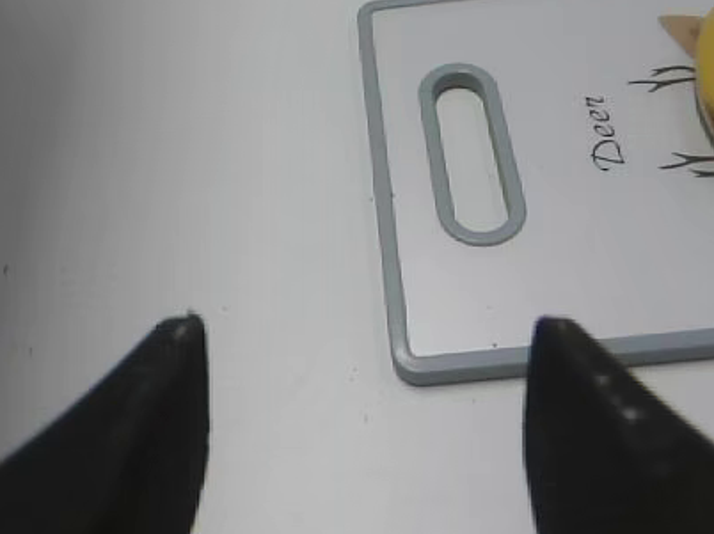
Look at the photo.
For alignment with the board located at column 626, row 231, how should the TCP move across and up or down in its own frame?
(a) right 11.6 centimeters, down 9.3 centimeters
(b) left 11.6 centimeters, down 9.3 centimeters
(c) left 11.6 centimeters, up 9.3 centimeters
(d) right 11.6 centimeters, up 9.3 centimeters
a
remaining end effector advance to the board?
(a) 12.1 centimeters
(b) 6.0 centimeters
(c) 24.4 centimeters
c
